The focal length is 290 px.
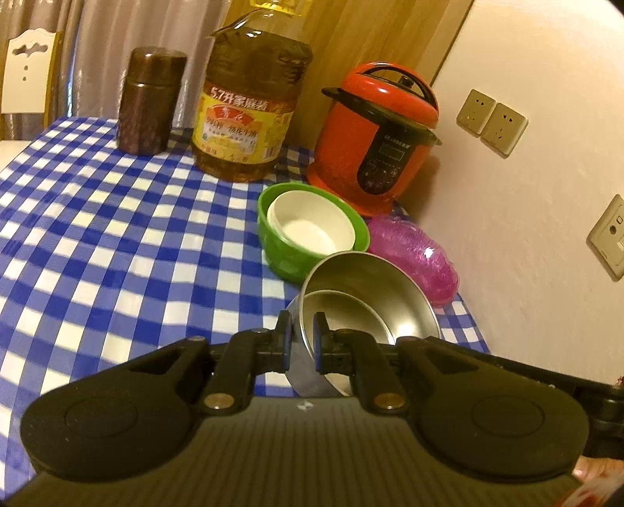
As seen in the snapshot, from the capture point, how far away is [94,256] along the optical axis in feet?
0.941

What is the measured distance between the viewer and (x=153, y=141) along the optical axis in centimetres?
47.3

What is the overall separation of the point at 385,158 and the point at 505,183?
23.2cm

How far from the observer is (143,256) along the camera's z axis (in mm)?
320

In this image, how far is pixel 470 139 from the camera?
509 millimetres

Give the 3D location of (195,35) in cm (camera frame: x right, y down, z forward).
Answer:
(-51.8, -100.4, 104.5)

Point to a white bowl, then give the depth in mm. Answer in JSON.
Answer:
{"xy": [312, 226], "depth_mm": 423}

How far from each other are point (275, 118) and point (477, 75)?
1.527 feet

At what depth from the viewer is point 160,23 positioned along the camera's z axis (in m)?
0.958

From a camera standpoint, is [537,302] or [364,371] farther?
[537,302]

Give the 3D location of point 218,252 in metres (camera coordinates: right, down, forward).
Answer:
(-0.114, 0.008, 0.371)

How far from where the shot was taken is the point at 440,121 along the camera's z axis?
59.3cm

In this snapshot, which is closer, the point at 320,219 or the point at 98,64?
the point at 320,219

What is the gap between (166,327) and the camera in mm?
268

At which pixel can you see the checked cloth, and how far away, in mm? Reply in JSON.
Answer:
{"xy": [97, 234], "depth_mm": 310}

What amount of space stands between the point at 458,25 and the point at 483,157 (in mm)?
382

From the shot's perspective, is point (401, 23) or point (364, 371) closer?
point (364, 371)

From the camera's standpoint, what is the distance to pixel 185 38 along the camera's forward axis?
1.044 metres

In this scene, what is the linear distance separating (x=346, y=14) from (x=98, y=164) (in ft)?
1.894
